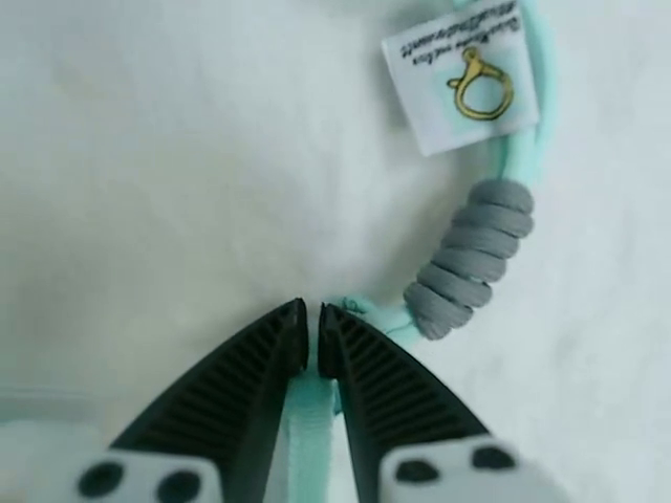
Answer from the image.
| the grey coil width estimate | 0.02 metres |
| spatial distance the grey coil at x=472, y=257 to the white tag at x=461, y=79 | 0.04 metres |
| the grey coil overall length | 0.04 metres |
